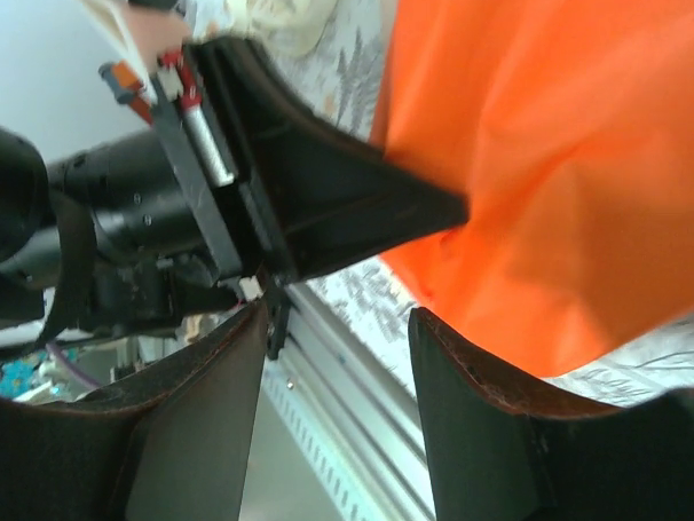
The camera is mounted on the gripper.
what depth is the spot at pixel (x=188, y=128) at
Somewhere near 162 millimetres.

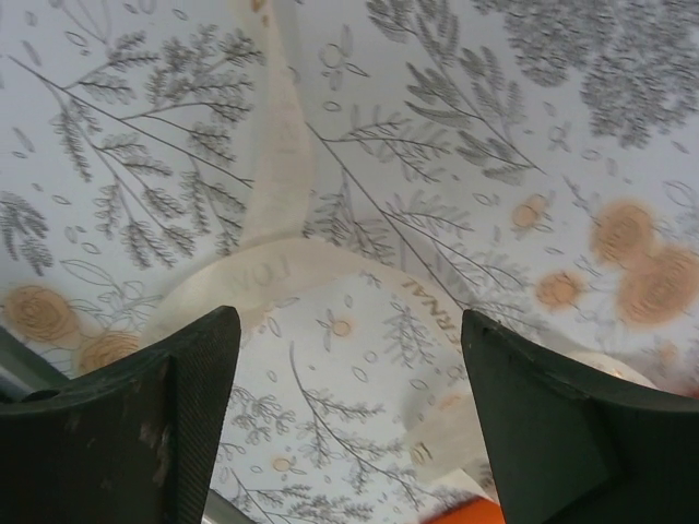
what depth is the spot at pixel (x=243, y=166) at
Somewhere near 170 millimetres.

